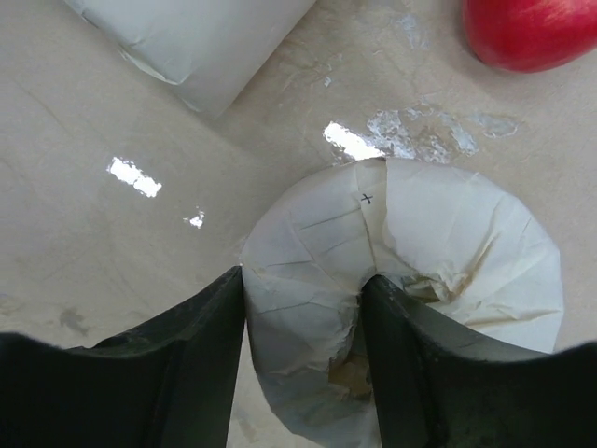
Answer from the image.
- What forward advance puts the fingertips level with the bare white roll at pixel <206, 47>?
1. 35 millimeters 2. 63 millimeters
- 2
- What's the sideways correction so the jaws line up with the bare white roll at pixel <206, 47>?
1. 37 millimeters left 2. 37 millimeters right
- 1
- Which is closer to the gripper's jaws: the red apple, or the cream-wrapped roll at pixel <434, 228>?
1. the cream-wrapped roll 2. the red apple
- 1
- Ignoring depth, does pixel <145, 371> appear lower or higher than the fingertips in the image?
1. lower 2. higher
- 1
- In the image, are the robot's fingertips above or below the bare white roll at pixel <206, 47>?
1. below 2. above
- 1
